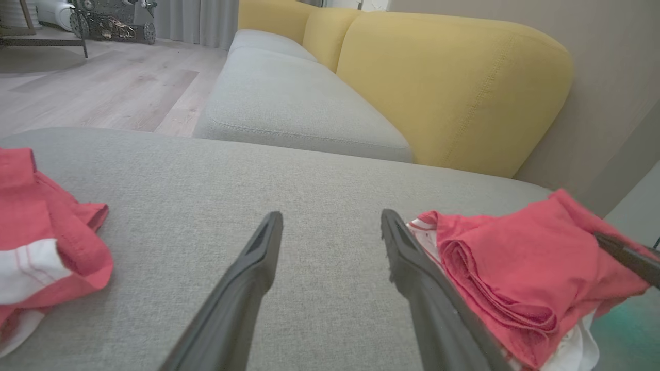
Query: The garment seen at (515, 262) vs the yellow backrest seen at (453, 87): is the first one farther from the camera?
Result: Nope
Query: Which is at a greater distance from the camera, the spot at pixel (377, 18) or the spot at pixel (281, 93)? Answer in a sentence.
Result: It would be the spot at pixel (377, 18).
Query: Say the depth of the spot at pixel (570, 194). Tell me briefly.
Result: Roughly 64.8 centimeters.
Query: Let me know the depth of the spot at pixel (156, 84). Tell me briefly.
Result: Somewhere near 155.3 centimeters.
Query: How long would a straight line from the garment seen at (515, 262) to the yellow backrest seen at (453, 87) be? Answer in a sentence.
Result: It's about 55.2 centimeters.
Query: is the camera less than 500 centimeters away from the spot at pixel (248, 27)
Result: Yep
Query: Checking: how far is the spot at pixel (547, 250) from my camera right now? Tell me briefly.
Result: About 22.8 centimeters.
Query: The spot at pixel (156, 84) and the spot at pixel (555, 236): distance? Tell me briefly.
Result: roughly 200.6 centimeters
